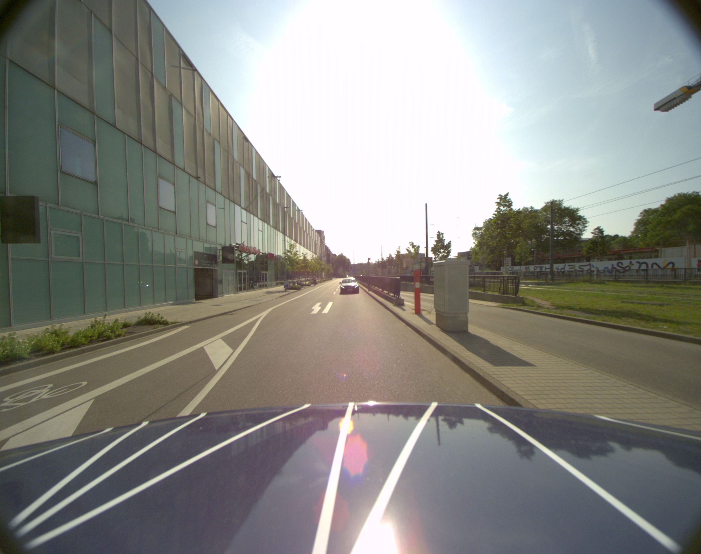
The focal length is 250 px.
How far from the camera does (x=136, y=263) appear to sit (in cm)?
1310

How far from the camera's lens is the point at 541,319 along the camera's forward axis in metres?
8.02

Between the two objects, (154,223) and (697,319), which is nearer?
(697,319)

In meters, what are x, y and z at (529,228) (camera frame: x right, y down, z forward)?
(51.18, -14.76, 70.80)

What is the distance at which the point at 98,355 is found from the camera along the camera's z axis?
620 centimetres

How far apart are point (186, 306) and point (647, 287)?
31.9m

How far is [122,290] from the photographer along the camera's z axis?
12257 millimetres

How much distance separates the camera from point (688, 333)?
5569mm

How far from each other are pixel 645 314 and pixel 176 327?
52.8ft

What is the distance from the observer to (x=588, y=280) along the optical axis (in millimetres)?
24343

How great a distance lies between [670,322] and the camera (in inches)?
260

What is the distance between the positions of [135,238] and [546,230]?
8265 cm

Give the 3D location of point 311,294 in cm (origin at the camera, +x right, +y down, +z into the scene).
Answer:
(-408, 152, 2499)

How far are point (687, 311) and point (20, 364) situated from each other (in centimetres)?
1870

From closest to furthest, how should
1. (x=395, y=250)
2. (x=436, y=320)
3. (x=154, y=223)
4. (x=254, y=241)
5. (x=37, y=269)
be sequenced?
1. (x=436, y=320)
2. (x=37, y=269)
3. (x=154, y=223)
4. (x=254, y=241)
5. (x=395, y=250)

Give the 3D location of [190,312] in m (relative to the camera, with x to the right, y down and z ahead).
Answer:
(-8.73, 1.77, 13.29)

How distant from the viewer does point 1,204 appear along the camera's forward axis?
25.4 ft

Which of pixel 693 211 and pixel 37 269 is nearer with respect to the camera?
pixel 37 269

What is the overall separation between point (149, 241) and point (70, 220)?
156 inches

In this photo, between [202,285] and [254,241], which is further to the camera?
[254,241]

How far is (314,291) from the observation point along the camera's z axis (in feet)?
100

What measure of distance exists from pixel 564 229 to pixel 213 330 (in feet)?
268

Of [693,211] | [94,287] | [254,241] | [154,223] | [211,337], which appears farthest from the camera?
[693,211]
